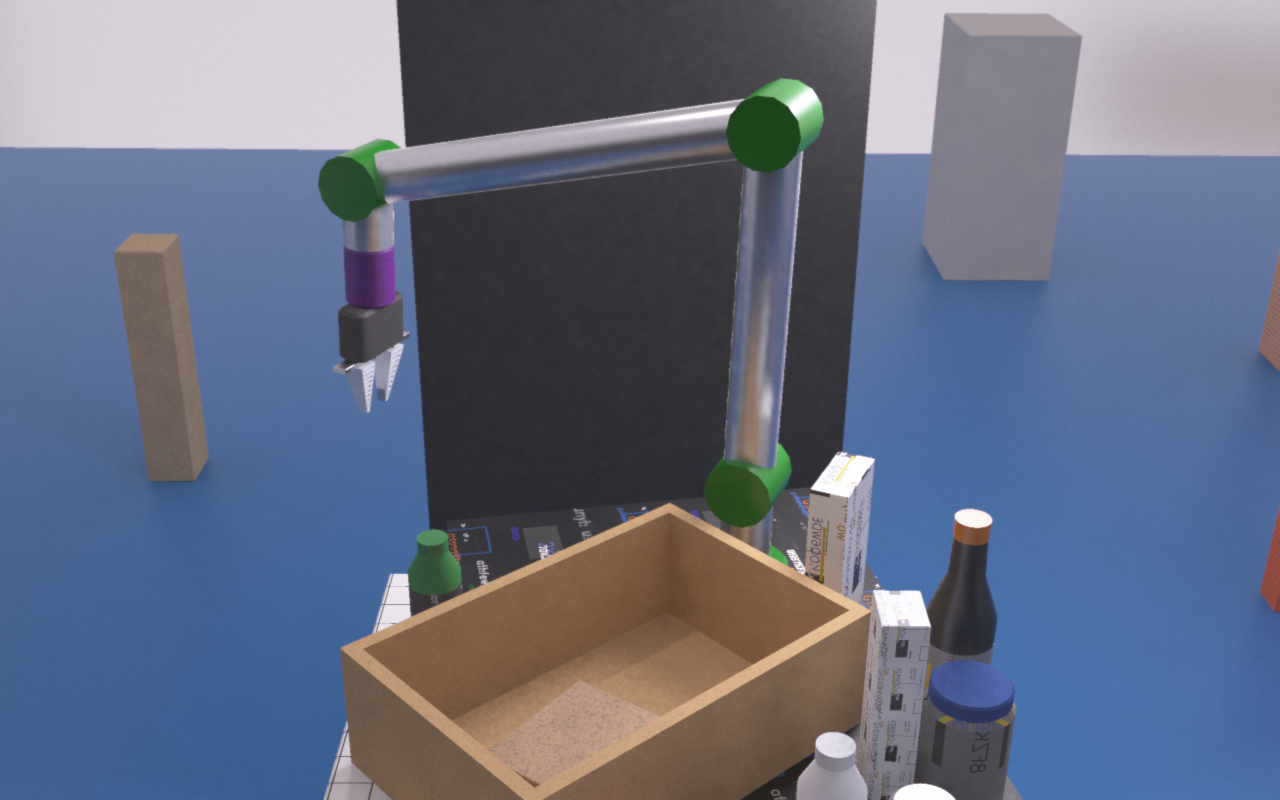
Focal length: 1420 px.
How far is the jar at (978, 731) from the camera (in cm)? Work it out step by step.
Real size ≈ 7.1 cm
Endpoints: (920, 725), (1011, 735)
Apparent size = √((1011 − 920)² + (735 − 725)²) = 92 px
Depth = focal length × real size ÷ apparent size = 1420 × 7.1 ÷ 92 = 109.6 cm
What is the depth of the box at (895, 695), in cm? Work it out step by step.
Real size ≈ 4.5 cm
Endpoints: (864, 692), (922, 698)
Apparent size = √((922 − 864)² + (698 − 692)²) = 58 px
Depth = focal length × real size ÷ apparent size = 1420 × 4.5 ÷ 58 = 110.2 cm
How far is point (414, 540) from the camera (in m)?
2.936
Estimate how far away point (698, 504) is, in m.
1.665
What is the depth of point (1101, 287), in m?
4.345
